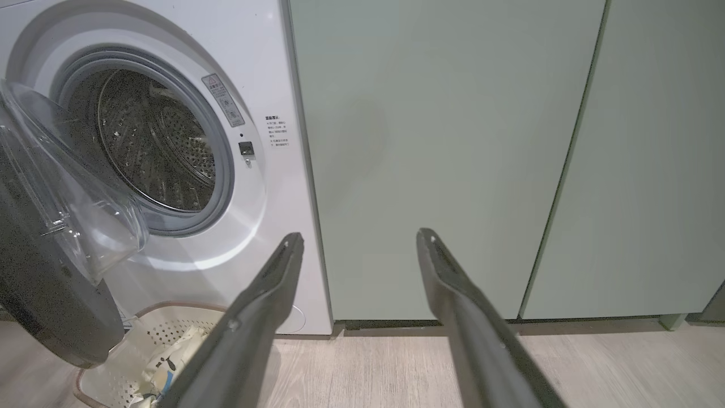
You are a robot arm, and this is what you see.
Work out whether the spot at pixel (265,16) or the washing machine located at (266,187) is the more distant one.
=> The washing machine located at (266,187).
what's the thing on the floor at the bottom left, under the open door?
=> It's a light-coloured plastic basket with holes in its sides.
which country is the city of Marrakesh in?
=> Marrakesh is in Morocco.
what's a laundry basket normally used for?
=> Holding and carrying clothes
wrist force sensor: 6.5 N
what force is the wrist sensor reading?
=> 6.5 N
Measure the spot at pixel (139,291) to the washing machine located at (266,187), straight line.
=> Approximately 433 mm.
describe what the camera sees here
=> A white front-loading washing machine with its door open stands beside pale green cabinet panels, with a basket on the wood-look floor and two gripper fingers in the foreground.
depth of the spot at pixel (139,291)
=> Approximately 616 mm.
